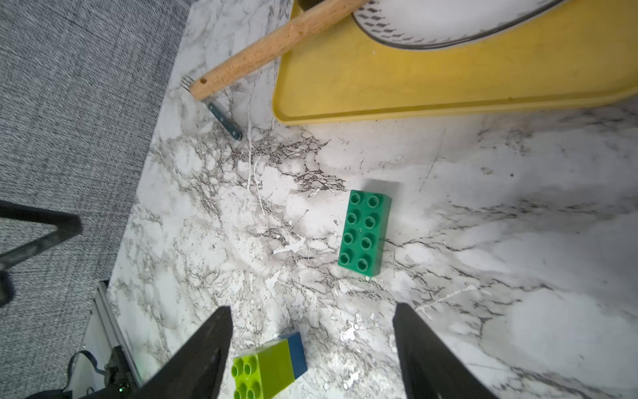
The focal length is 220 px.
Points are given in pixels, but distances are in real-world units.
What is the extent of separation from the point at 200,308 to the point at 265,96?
1.003ft

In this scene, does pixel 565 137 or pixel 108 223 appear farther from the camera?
pixel 108 223

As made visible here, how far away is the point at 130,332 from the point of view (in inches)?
17.16

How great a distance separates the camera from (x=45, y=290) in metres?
0.523

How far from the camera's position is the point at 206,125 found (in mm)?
413

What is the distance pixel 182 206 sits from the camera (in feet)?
1.345

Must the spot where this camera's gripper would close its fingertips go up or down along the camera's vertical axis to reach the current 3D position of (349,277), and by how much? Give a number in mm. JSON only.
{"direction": "down", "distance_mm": 23}

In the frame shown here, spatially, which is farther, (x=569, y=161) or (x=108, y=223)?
(x=108, y=223)

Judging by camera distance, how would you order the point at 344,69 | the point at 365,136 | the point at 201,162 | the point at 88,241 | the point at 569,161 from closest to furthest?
the point at 569,161, the point at 365,136, the point at 344,69, the point at 201,162, the point at 88,241

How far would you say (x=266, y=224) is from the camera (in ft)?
0.928

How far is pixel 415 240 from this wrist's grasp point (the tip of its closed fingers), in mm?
124

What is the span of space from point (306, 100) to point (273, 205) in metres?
0.129

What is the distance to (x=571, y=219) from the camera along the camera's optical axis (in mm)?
136

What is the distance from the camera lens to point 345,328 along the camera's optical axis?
20.3 centimetres

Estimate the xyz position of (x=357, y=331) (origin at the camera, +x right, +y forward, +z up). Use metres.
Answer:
(0.041, 0.197, -0.114)

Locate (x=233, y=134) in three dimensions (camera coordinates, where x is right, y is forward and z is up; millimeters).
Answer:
(-119, 344, 84)

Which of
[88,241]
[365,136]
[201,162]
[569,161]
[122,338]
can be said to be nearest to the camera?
[569,161]

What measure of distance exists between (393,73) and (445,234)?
14.6 centimetres

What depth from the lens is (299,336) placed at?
225 millimetres

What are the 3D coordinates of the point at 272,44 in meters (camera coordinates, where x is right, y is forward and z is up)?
(-0.033, 0.192, 0.119)

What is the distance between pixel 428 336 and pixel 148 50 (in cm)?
76.9

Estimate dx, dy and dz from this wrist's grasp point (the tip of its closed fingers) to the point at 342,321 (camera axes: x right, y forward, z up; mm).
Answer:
(29, 111, -60)

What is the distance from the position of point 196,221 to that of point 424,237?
13.61 inches

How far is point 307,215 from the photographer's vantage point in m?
0.250

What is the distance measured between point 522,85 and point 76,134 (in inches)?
30.24

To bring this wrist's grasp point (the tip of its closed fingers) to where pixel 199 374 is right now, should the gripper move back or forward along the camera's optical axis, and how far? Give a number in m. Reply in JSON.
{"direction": "back", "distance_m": 0.024}

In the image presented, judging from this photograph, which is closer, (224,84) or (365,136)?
(224,84)
